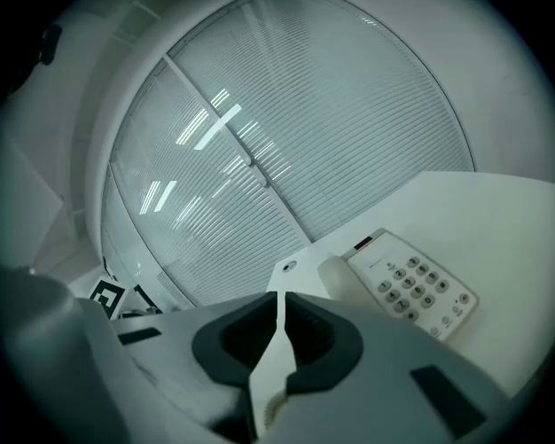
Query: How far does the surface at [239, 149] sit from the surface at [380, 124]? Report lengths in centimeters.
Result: 59.8 cm
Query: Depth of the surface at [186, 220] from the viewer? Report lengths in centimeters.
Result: 70.0 cm
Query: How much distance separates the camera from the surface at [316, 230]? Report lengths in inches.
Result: 22.8 in
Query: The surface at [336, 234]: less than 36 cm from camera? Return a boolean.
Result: false
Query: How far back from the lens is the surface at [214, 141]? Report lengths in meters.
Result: 0.540 m
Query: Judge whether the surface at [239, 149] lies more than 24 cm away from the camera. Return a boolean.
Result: true
